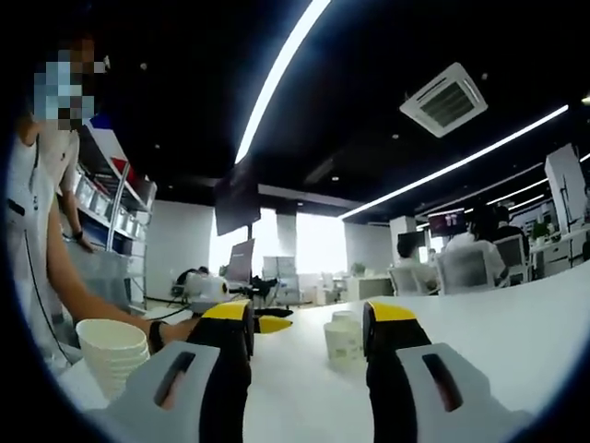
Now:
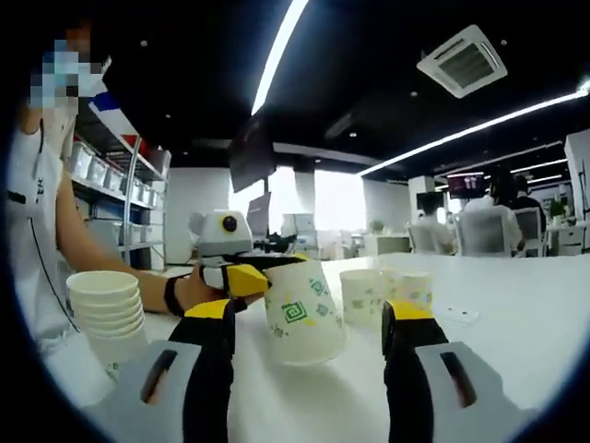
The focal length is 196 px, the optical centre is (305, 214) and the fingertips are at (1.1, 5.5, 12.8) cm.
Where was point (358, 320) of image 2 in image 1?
[341, 367]
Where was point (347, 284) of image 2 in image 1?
[330, 335]
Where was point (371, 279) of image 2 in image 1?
[354, 331]
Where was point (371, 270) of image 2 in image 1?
[354, 322]
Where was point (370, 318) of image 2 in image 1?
[352, 364]
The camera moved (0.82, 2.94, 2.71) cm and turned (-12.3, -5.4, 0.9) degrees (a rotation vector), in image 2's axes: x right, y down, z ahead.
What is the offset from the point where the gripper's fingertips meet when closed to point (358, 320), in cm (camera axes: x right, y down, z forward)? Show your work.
Match in image 1: (341, 367)
Lens distortion: too large to triangulate
Depth ≈ 26.8 cm
Right of the camera ≈ 8.3 cm
Down from the camera ≈ 16.7 cm
From the fingertips = (right, down, depth) - fingertips = (8.3, 16.7, 26.8) - (1.1, 5.5, 12.8) = (7.2, 11.2, 14.0) cm
Between the fingers? no
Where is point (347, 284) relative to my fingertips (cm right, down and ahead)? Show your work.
Match in image 1: (330, 335)
Lens distortion: too large to triangulate
Depth ≈ 28.0 cm
Right of the camera ≈ 6.3 cm
Down from the camera ≈ 10.7 cm
From the fingertips = (right, down, depth) - fingertips = (6.3, 10.7, 28.0) - (1.1, 5.5, 12.8) = (5.2, 5.2, 15.2) cm
Between the fingers? no
